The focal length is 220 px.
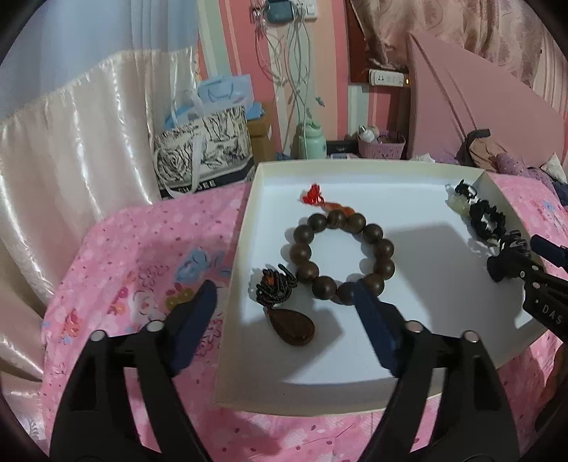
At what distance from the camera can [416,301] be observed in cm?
15.2

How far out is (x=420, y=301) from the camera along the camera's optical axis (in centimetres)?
15.1

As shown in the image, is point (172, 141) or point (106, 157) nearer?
point (106, 157)

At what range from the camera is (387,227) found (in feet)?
0.680

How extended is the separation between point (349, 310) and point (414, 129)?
822 millimetres

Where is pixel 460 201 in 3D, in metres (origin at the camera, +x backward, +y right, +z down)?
(-0.208, 0.222, -0.031)

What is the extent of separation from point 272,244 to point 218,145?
0.343 metres

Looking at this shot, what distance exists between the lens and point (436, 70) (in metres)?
0.522

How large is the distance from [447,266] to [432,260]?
0.76 inches

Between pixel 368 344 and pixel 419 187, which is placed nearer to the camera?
pixel 368 344

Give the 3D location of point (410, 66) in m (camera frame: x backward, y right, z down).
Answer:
(-0.552, 0.471, -0.595)

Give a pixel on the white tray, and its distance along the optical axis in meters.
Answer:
(373,171), 0.243 meters

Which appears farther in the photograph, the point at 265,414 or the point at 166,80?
the point at 166,80

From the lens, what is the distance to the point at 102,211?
30.2 cm

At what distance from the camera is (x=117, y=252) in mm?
218

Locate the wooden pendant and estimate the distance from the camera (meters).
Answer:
(293, 325), 0.147 meters

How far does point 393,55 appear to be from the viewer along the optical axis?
60.1cm

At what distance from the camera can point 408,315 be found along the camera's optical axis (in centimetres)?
14.5

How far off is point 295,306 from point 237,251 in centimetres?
6.2
